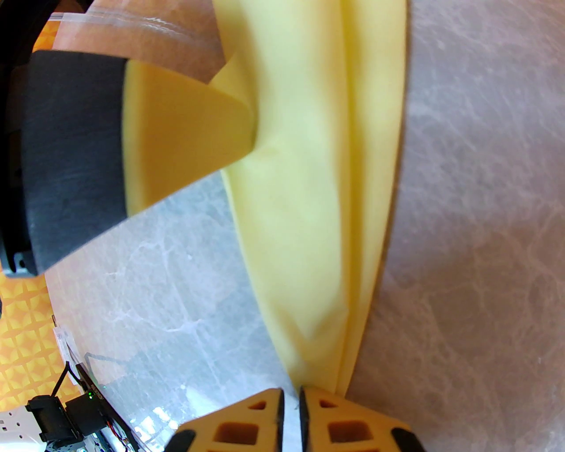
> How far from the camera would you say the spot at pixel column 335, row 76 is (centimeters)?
Around 6.2 centimeters.
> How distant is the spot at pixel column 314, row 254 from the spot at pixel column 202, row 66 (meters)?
Around 0.080 meters.
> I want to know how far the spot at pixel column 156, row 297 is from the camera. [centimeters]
Around 13.4 centimeters.
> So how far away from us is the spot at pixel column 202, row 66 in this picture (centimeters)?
Around 9.2 centimeters.
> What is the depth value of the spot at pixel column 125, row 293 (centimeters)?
Around 15.8 centimeters.
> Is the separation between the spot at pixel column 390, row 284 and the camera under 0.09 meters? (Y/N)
Y.
